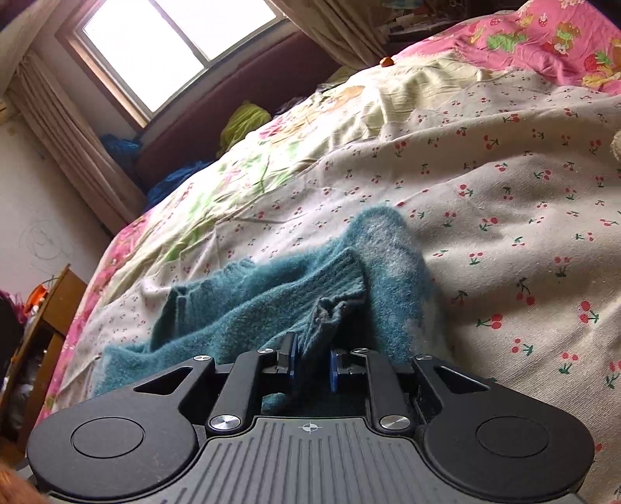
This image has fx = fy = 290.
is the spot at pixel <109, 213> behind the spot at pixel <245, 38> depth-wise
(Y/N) Y
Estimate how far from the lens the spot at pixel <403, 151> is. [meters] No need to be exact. Around 0.28 meters.
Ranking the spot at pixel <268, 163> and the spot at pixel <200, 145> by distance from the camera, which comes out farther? My answer is the spot at pixel <200, 145>.
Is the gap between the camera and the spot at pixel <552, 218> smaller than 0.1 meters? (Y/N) N
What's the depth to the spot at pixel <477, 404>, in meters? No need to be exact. About 0.06 meters.
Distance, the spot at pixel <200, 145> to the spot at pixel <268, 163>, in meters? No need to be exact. About 1.55 meters, straight-line.
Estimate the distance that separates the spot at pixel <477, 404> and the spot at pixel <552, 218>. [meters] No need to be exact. They're about 0.17 meters apart.
